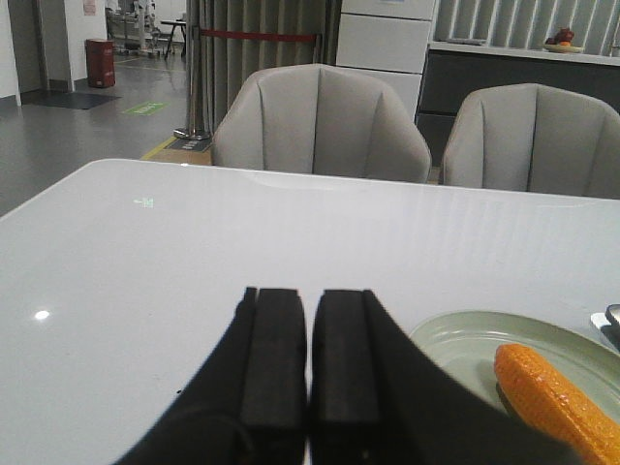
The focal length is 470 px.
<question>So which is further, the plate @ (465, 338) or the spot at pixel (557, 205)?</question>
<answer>spot at pixel (557, 205)</answer>
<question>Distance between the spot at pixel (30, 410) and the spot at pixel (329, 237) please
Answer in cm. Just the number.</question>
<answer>38.9</answer>
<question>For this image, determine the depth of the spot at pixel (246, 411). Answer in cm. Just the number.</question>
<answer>7.4</answer>
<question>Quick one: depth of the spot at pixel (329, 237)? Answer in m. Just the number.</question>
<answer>0.633</answer>
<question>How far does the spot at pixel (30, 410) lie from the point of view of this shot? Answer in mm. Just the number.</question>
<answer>325</answer>
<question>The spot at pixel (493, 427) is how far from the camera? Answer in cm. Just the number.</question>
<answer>6.6</answer>
